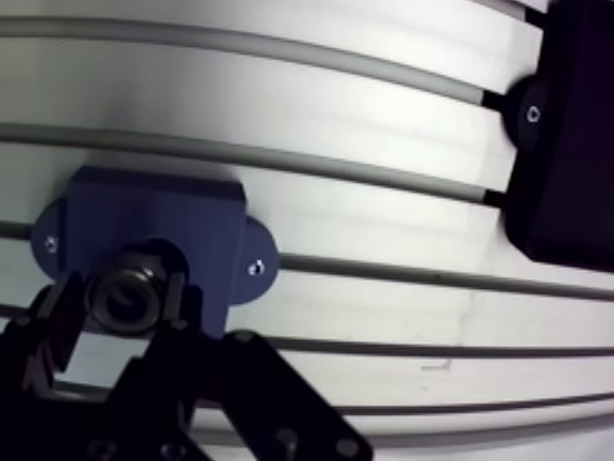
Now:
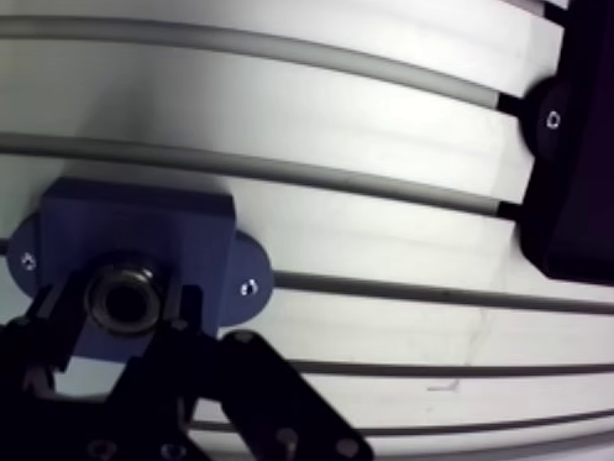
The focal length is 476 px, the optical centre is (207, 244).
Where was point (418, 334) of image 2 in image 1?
[411, 314]
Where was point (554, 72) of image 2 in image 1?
[534, 71]
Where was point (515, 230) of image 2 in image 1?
[500, 217]
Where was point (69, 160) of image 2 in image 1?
[92, 149]
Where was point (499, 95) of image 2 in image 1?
[483, 92]
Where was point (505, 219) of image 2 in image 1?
[491, 206]
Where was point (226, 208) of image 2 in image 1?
[237, 194]
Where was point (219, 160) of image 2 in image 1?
[228, 150]
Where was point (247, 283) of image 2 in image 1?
[255, 263]
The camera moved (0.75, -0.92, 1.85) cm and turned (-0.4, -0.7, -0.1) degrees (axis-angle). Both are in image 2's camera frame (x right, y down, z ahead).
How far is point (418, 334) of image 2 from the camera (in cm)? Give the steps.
Match in image 1: (411, 314)
Lens distortion: too large to triangulate
Estimated depth ≈ 22.8 cm
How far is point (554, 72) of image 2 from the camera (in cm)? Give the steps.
Match in image 1: (534, 71)
Lens distortion: too large to triangulate
Estimated depth ≈ 16.7 cm
